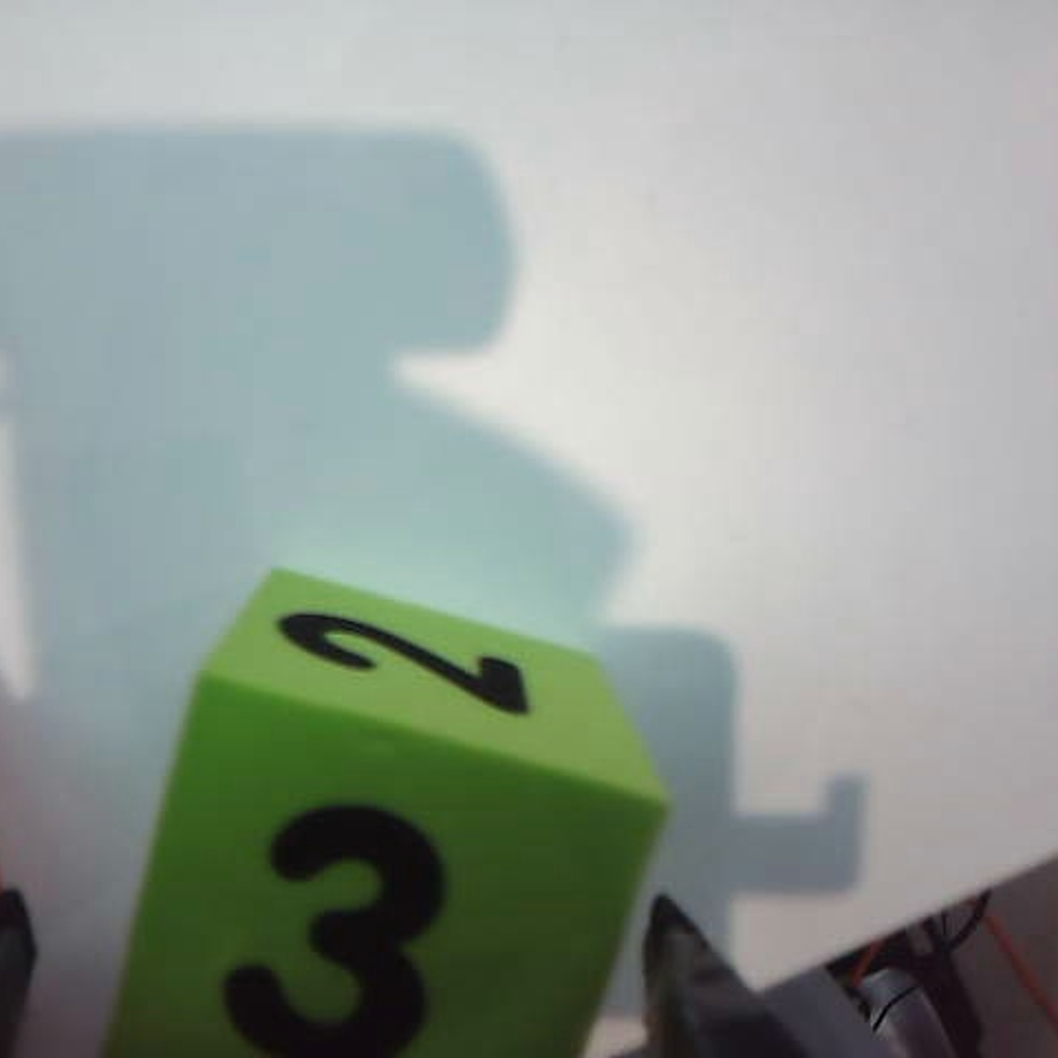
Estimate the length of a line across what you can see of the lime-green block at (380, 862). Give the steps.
Physical span: about 4.8 cm
Edge pixels: (166, 804), (621, 928)
Apparent span = sqrt((621 - 166)^2 + (928 - 804)^2) = 472 px
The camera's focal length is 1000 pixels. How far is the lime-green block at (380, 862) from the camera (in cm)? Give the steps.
Depth = focal length * physical span / apparent span = 1000 * 4.8 / 472 = 10.2 cm
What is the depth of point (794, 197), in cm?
13.8
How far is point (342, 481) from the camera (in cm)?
14.5
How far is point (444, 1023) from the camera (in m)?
0.105
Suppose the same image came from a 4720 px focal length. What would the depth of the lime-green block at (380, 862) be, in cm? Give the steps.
Depth = focal length * physical span / apparent span = 4720 * 4.8 / 472 = 48.0 cm
